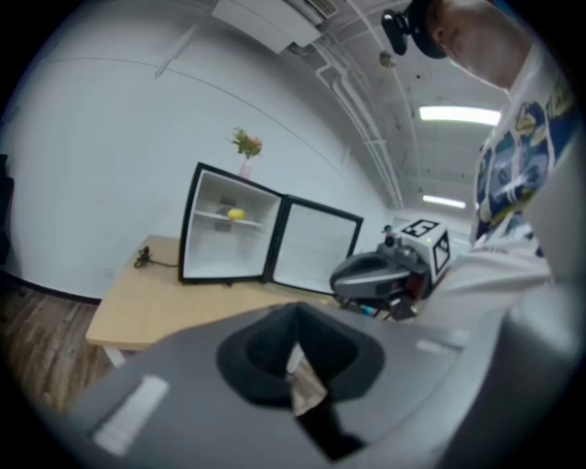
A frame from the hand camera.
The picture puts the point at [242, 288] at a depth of 60.8 centimeters.
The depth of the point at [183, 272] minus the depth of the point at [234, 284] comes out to -17.5 centimeters.
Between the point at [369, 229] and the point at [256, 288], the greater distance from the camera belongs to the point at [369, 229].
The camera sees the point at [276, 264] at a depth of 65.3 centimeters.
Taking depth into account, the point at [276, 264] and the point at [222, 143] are 113.0 centimeters apart.
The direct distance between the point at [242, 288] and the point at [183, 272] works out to 26.9 centimeters.
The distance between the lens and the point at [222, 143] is 99.5 centimeters.
